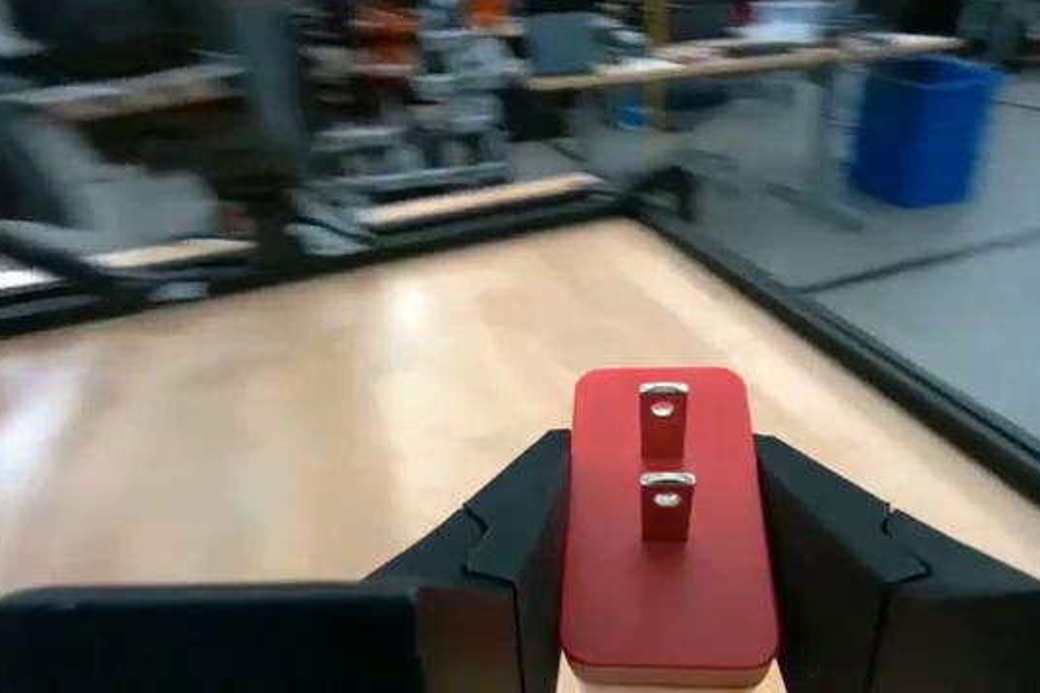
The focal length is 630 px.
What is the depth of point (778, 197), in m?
3.381
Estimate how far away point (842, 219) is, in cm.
301.5
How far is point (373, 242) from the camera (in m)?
0.636
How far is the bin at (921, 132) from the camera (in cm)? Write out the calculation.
Actual size ≈ 70.2 cm
Edges: (900, 206), (940, 56)
Size in pixels = sqrt((940 - 900)^2 + (206 - 56)^2) = 155 px
Distance = focal length * actual size / size in pixels = 630 * 70.2 / 155 = 285.3 cm
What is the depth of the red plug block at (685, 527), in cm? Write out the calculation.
Actual size ≈ 2.6 cm
Edges: (568, 527), (763, 527)
Size in pixels = 763 - 568 = 195 px
Distance = focal length * actual size / size in pixels = 630 * 2.6 / 195 = 8.4 cm
